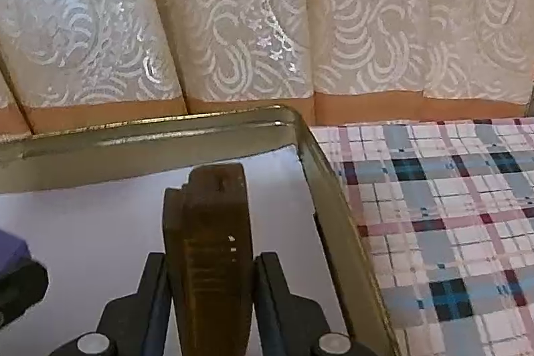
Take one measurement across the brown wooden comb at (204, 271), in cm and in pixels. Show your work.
Real size: about 2.4 cm
Endpoints: (168, 274), (253, 268)
Apparent size = sqrt((253 - 168)^2 + (274 - 268)^2) = 85 px
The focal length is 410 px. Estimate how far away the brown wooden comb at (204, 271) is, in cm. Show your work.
Depth = focal length * real size / apparent size = 410 * 2.4 / 85 = 11.6 cm
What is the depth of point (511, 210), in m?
0.211
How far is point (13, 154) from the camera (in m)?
0.259
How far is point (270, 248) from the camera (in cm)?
21.2
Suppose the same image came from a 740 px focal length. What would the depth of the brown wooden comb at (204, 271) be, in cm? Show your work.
Depth = focal length * real size / apparent size = 740 * 2.4 / 85 = 20.9 cm
